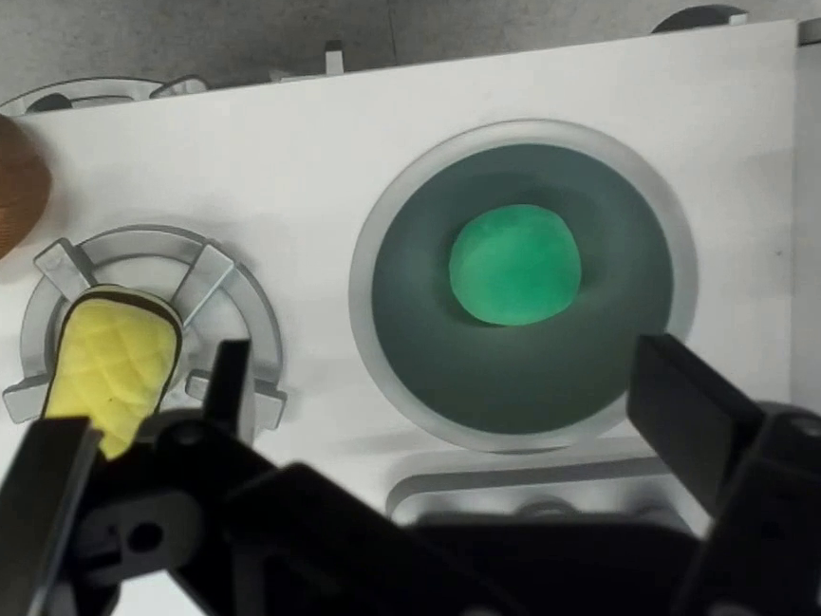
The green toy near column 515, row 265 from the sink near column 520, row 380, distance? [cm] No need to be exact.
6 cm
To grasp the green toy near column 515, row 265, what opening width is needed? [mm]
65 mm
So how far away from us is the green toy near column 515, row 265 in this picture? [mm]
347 mm
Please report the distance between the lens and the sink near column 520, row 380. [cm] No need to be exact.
36 cm
